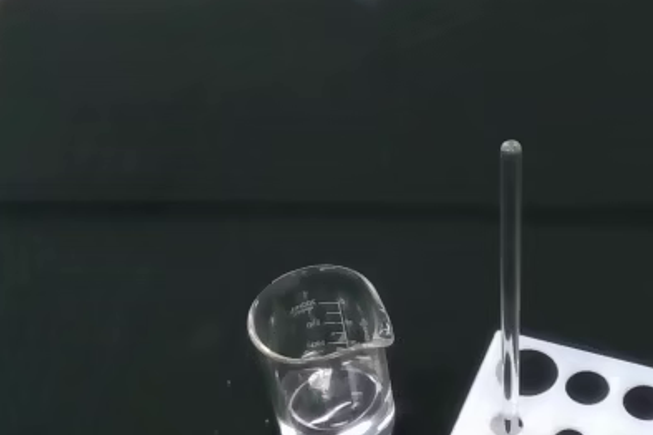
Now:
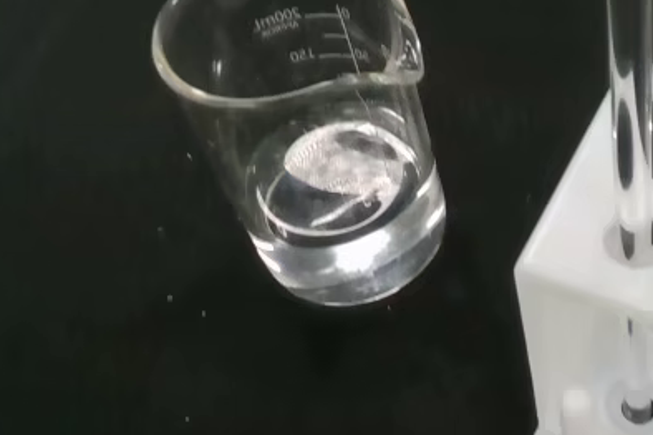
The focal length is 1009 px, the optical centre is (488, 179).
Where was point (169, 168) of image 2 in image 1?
[214, 391]
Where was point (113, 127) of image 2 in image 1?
[173, 365]
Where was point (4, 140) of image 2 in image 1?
[99, 376]
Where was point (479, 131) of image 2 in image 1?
[409, 359]
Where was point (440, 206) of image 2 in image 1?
[391, 412]
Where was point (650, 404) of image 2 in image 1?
out of view
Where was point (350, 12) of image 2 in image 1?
[343, 300]
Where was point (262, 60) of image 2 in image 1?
[291, 328]
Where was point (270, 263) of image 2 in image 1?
out of view
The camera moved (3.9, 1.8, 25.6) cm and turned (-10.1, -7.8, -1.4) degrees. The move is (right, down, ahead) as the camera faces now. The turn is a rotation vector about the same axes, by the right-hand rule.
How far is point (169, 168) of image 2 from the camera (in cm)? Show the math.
In image 1: (214, 391)
Lens distortion: small
With the camera's turn undone = (214, 391) rotated by (10.1, 7.8, 1.4) degrees = (359, 202)
Parallax in x = 359 − 169 = 190 px
Pixels from centre = 359 − 488 = -129 px
Depth = (focal length × move right − pixels from centre × move ahead) ÷ parallax = (1009 × 3.9 − (-129) × 25.6) ÷ 190 = (3935.1 − (-3302.4)) ÷ 190 = 7237.5 ÷ 190 = 38.1 cm
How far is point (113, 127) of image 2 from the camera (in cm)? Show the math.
In image 1: (173, 365)
Lens distortion: small
With the camera's turn undone = (173, 365) rotated by (10.1, 7.8, 1.4) degrees = (320, 176)
Parallax in x = 320 − 113 = 207 px
Pixels from centre = 320 − 488 = -168 px
Depth = (focal length × move right − pixels from centre × move ahead) ÷ parallax = (1009 × 3.9 − (-168) × 25.6) ÷ 207 = (3935.1 − (-4300.8)) ÷ 207 = 8235.9 ÷ 207 = 39.8 cm
